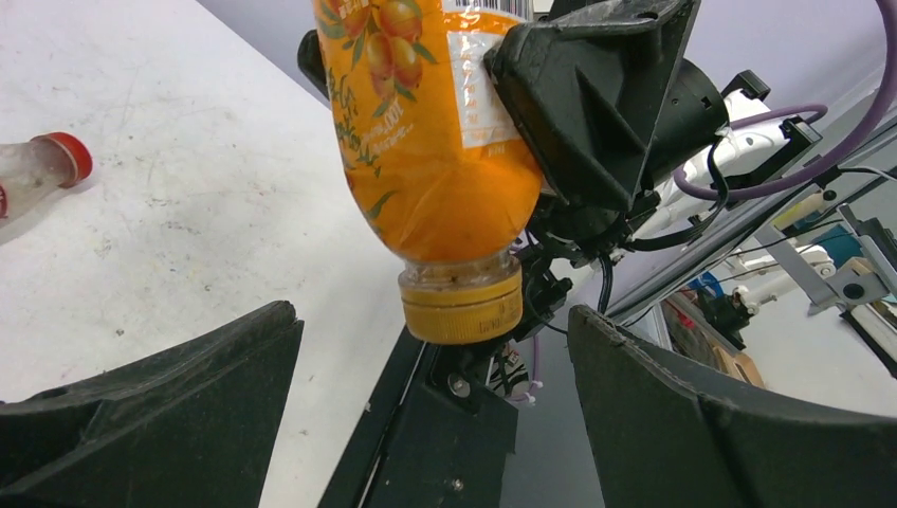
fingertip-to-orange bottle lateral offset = Right 4 mm.
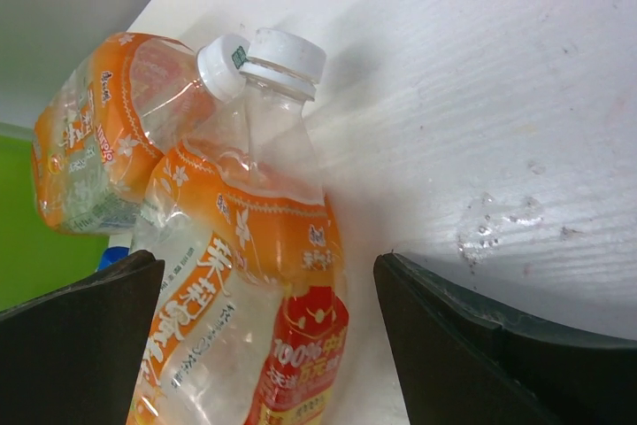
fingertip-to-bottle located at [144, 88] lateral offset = Left 63 mm.
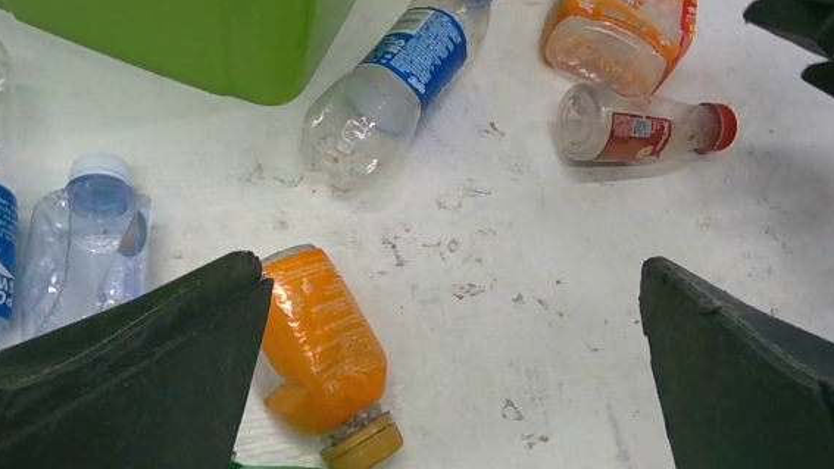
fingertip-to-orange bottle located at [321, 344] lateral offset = Left 70 mm.
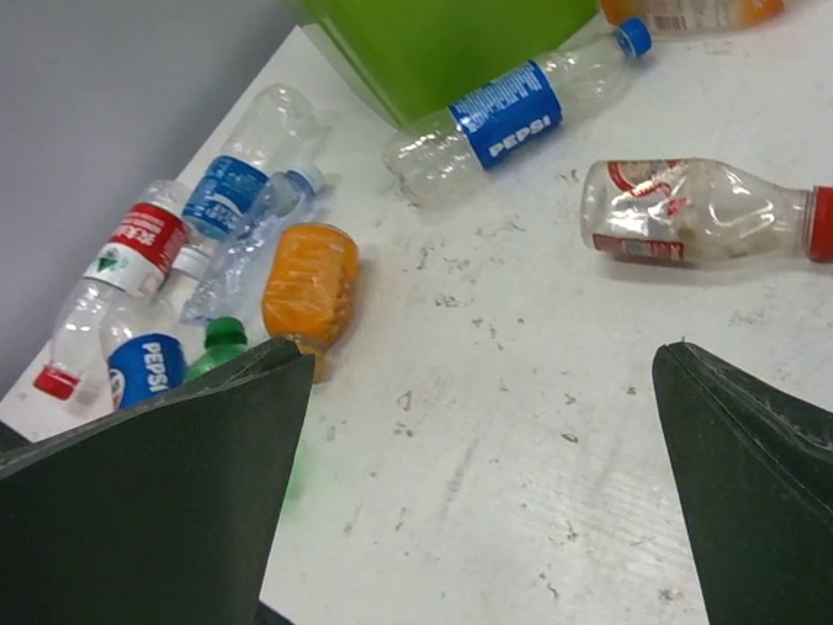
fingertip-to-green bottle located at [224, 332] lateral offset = Left 205 mm.
